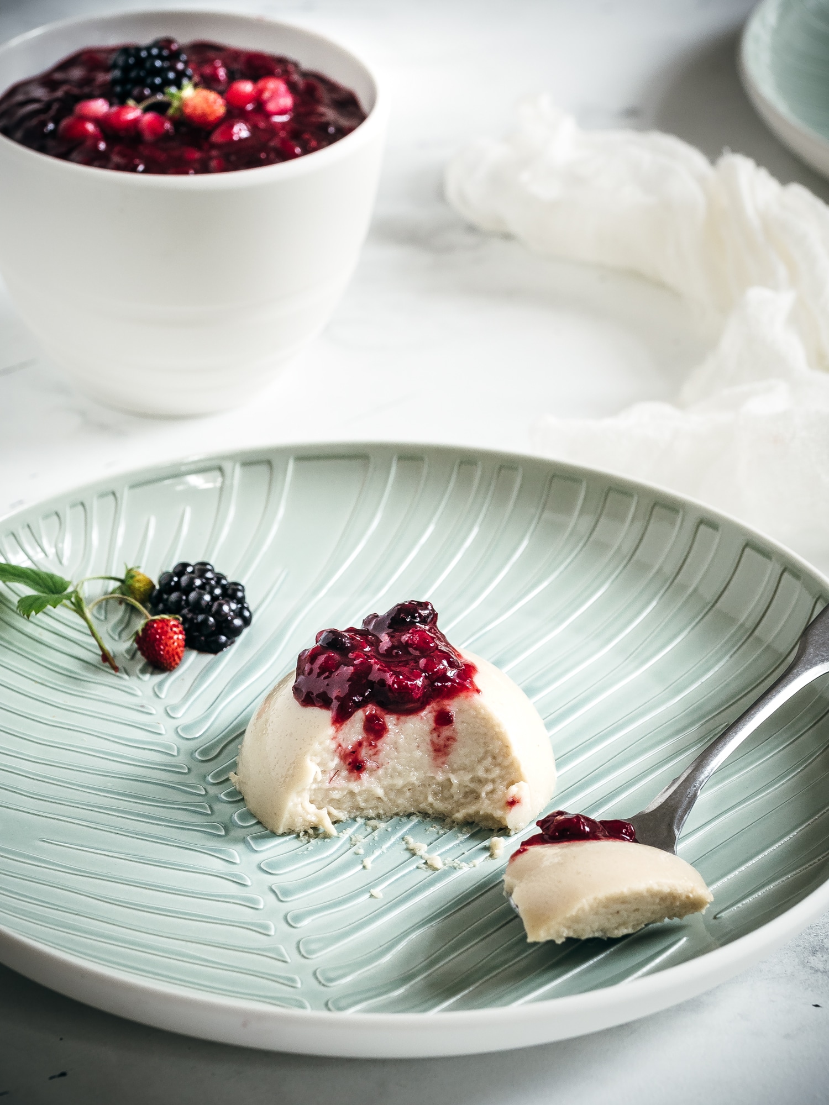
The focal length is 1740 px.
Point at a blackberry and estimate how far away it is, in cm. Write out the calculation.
Pixel: (202, 604)
Edges: (161, 572), (239, 633)
Apparent size = √((239 − 161)² + (633 − 572)²) = 99 px
Physical size ≈ 2.6 cm
Distance from the camera = focal length × physical size ÷ apparent size = 1740 × 2.6 ÷ 99 = 45.7 cm
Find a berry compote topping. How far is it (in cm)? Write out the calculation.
Pixel: (382, 666)
Edges: (296, 677), (473, 664)
Apparent size = √((473 − 296)² + (677 − 664)²) = 177 px
Physical size ≈ 4.4 cm
Distance from the camera = focal length × physical size ÷ apparent size = 1740 × 4.4 ÷ 177 = 43.3 cm
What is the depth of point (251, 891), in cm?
39.4
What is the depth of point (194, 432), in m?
0.56
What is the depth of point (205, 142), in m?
0.50
